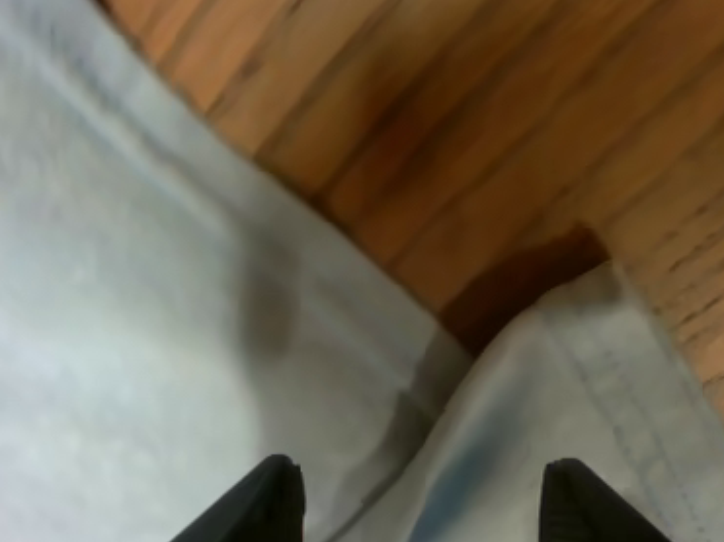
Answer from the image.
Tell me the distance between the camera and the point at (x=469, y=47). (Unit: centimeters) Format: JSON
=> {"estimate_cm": 10.1}
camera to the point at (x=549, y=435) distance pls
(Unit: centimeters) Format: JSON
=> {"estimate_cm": 12.2}
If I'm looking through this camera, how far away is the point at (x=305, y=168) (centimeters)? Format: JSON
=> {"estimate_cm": 11.2}
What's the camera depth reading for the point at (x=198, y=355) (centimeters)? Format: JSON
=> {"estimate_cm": 12.9}
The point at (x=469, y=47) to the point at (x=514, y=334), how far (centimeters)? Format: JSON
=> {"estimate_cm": 5.1}
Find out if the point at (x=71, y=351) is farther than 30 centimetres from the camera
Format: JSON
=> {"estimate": false}
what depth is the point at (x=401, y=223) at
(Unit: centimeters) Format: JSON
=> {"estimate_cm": 11.3}
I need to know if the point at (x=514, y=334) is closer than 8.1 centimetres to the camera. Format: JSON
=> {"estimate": false}
